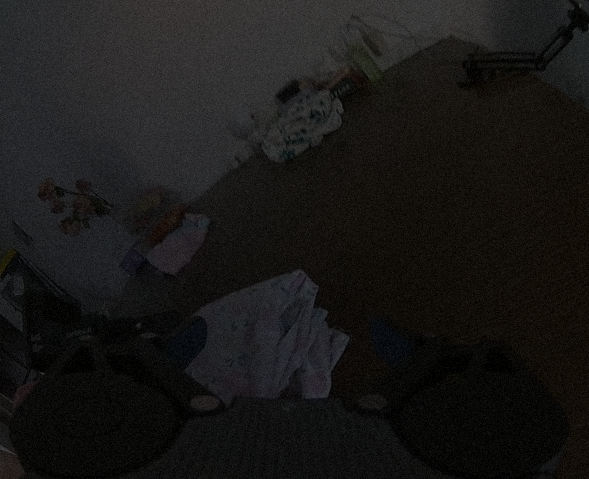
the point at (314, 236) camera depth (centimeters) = 30
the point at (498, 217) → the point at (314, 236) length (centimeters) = 18
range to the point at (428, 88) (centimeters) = 34
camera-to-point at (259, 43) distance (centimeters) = 58
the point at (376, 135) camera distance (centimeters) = 35
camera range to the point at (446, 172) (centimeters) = 22
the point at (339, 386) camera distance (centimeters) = 16
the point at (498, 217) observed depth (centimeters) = 16
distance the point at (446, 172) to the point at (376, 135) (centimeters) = 16
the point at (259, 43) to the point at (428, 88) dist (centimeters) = 45
